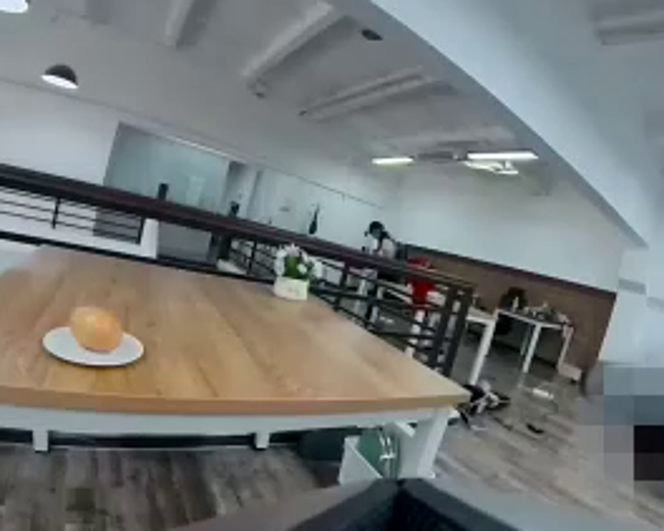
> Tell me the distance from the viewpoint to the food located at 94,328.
Looks like 519 mm.
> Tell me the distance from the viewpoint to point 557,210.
Looks like 5202 mm.
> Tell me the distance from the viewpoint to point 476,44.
Looks like 2012 mm.
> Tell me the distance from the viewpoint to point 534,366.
Looks like 4694 mm.
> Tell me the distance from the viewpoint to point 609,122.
Looks like 3103 mm.
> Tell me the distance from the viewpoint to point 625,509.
Looks like 1504 mm.
